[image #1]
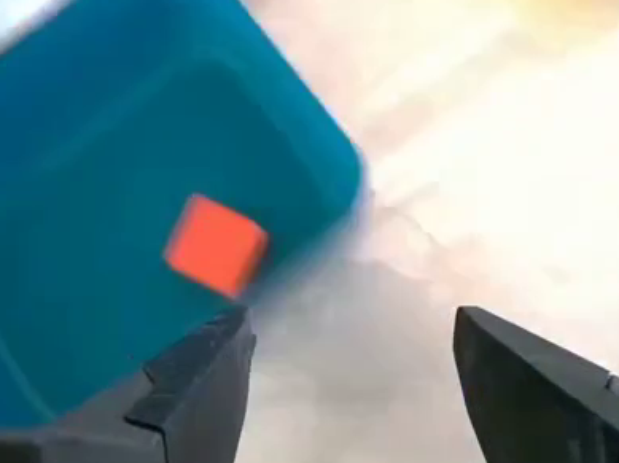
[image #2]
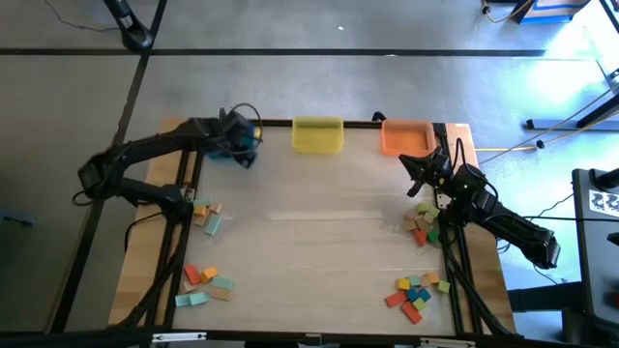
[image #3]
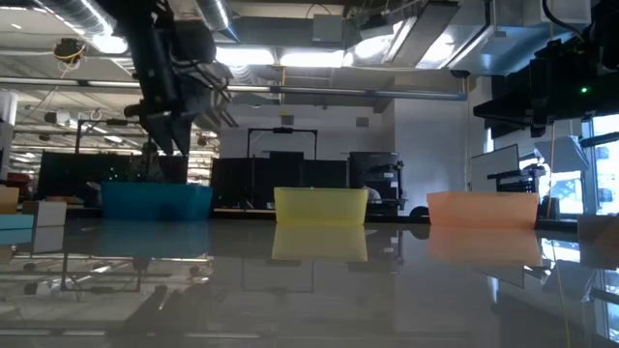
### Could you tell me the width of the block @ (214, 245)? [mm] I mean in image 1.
38 millimeters

